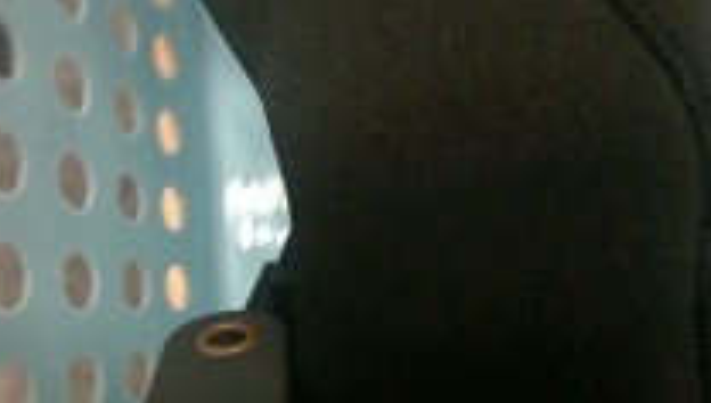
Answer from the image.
Relative to the camera, the black glove near (514, 141) sits at a depth of 0.07 m.
Measured from the camera, the spot at pixel (360, 52) is 0.07 m away.
The spot at pixel (514, 203) is at a depth of 0.07 m.
The spot at pixel (630, 216) appears at a camera distance of 0.07 m.
The range from the camera to the spot at pixel (558, 312) is 0.07 m.
The distance from the camera to the spot at pixel (470, 182) comes out to 0.07 m.
The range from the camera to the spot at pixel (681, 350) is 0.07 m.
